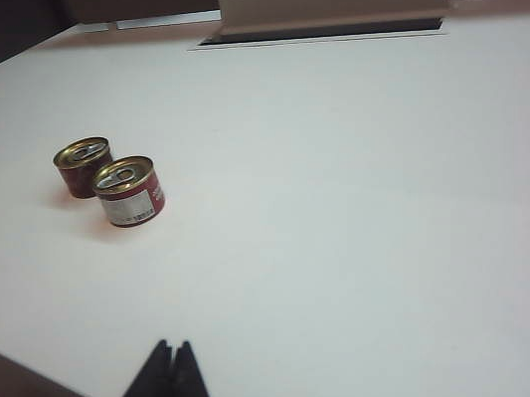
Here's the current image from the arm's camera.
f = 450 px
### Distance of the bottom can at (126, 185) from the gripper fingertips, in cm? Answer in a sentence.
The distance separating the bottom can at (126, 185) from the fingertips is 27.9cm.

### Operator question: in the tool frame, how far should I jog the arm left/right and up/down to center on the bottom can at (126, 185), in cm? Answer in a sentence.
To center the bottom can at (126, 185) on the tool axis, the gripper moves 6.9cm to the left and 11.0cm down.

